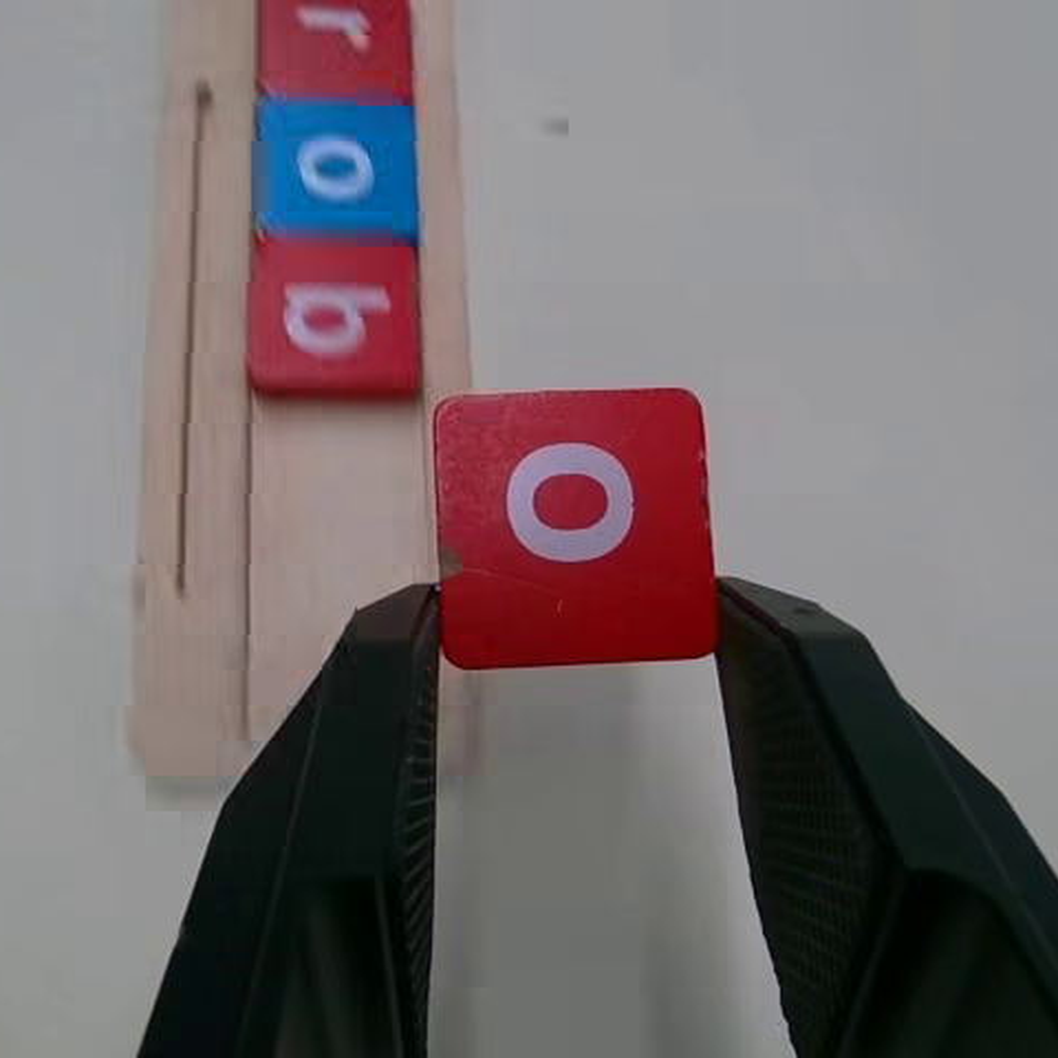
the red tile seen at column 574, row 494 broader than 1 centimetre
Answer: Yes.
At what distance from the camera does the red tile seen at column 574, row 494 appear?
Answer: The camera sees the red tile seen at column 574, row 494 at a depth of 9.5 centimetres.
